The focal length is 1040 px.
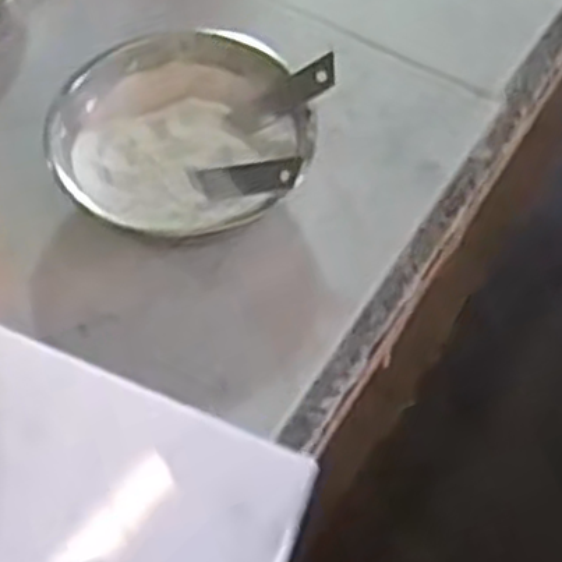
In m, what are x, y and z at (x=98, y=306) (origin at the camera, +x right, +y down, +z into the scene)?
(-0.100, 0.014, 0.568)

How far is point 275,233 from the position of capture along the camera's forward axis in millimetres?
595

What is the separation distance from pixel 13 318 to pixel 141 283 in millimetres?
72

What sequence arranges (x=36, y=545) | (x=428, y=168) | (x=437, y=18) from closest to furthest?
(x=36, y=545), (x=428, y=168), (x=437, y=18)

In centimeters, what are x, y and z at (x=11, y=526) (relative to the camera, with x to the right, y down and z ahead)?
(-9.3, 8.4, 35.9)

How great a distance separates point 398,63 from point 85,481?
400 mm

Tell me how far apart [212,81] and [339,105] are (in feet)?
0.273

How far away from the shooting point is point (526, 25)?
0.694 metres

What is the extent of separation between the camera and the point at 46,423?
0.367 meters

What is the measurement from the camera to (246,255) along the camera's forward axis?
586 millimetres

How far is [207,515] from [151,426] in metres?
0.040

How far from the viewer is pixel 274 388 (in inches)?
21.35

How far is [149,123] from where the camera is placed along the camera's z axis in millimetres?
608

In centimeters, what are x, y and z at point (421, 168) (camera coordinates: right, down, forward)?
(8.4, -6.8, 62.3)

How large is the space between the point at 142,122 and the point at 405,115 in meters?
0.163

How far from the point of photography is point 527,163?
149.4cm

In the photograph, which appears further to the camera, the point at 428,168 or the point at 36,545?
the point at 428,168

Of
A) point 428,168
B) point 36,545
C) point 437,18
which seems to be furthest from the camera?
point 437,18

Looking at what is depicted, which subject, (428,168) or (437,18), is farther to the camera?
(437,18)

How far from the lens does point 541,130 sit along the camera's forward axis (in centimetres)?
147.1

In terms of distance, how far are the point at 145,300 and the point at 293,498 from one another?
199 millimetres

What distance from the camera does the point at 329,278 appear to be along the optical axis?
22.91 inches
